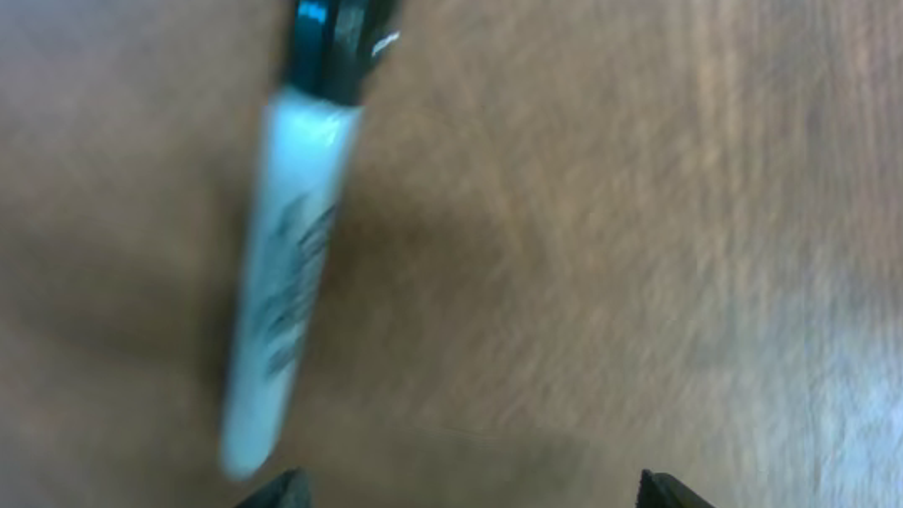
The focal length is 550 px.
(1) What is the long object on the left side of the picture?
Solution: A marker pen
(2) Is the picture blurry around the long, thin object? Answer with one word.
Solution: Yes
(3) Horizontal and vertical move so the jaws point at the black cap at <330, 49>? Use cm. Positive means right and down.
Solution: -2.2, -7.1
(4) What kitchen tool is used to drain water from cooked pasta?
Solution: A colander
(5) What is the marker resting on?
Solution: The marker is resting on a brown wooden surface.
